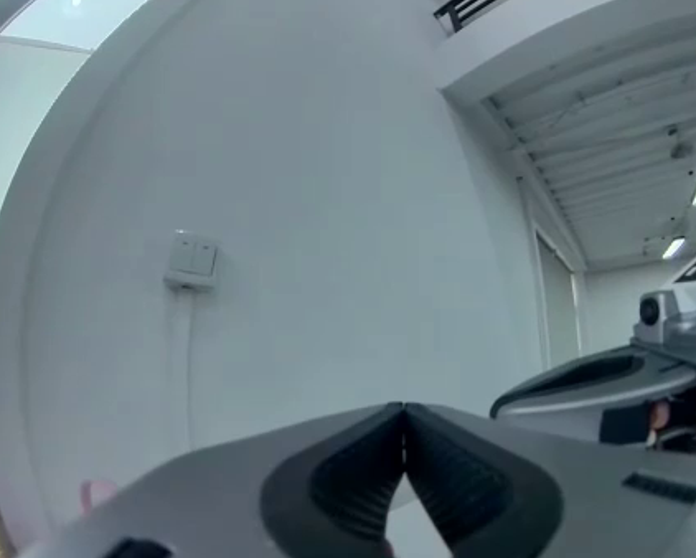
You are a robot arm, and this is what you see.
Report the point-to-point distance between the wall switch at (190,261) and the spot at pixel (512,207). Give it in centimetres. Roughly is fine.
approx. 179 cm
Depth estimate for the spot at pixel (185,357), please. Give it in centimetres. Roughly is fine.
approx. 39 cm
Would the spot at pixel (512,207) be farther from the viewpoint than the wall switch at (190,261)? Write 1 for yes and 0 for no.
1
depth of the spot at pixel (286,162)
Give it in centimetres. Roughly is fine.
approx. 56 cm
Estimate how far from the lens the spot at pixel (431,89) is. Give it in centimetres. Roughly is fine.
approx. 105 cm
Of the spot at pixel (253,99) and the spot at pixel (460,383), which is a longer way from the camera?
the spot at pixel (460,383)
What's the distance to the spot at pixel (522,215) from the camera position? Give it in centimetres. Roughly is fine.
approx. 154 cm
